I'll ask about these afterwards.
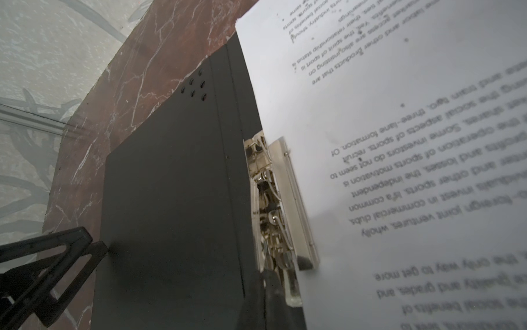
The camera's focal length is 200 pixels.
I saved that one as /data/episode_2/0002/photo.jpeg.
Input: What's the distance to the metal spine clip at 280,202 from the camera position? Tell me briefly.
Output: It's roughly 11.5 cm from the lens.
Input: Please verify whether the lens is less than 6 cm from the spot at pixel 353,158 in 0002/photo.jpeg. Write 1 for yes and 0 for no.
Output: 0
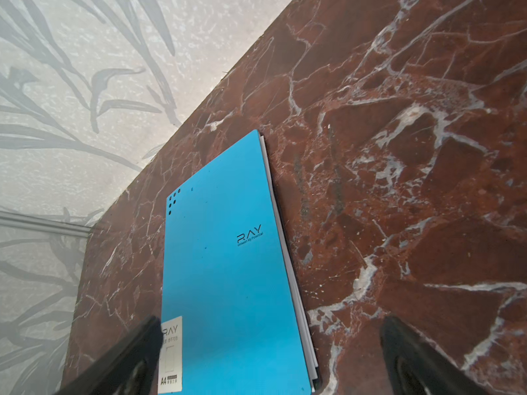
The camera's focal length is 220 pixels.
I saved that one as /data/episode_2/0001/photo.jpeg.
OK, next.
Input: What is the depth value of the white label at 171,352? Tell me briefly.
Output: Estimated at 31.8 cm.
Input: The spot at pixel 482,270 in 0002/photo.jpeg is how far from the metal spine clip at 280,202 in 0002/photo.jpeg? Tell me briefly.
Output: I get 8.2 cm.
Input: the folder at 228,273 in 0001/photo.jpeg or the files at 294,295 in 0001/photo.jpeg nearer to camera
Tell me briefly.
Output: The closer one is the files.
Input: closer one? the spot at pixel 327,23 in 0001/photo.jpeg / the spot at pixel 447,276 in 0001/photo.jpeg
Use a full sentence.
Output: It looks like the spot at pixel 447,276 in 0001/photo.jpeg is nearer.
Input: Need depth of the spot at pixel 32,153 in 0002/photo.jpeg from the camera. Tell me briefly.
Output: About 54.1 cm from the camera.
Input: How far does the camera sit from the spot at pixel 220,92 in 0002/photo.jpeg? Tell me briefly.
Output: 17.7 cm, roughly.
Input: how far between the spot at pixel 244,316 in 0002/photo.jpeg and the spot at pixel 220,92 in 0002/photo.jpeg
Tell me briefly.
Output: I get 15.8 cm.
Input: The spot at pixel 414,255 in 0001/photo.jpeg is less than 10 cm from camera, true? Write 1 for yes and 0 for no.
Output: 0
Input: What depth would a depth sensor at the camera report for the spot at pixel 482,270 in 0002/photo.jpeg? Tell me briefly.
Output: Estimated at 6.8 cm.
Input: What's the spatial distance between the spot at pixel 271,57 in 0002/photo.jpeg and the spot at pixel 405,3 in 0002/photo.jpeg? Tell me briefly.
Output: Around 8.1 cm.
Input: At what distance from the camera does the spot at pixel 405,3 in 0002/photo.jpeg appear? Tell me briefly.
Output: Roughly 10.2 cm from the viewpoint.
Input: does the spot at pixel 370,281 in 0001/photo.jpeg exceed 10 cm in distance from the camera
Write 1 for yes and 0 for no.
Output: 1
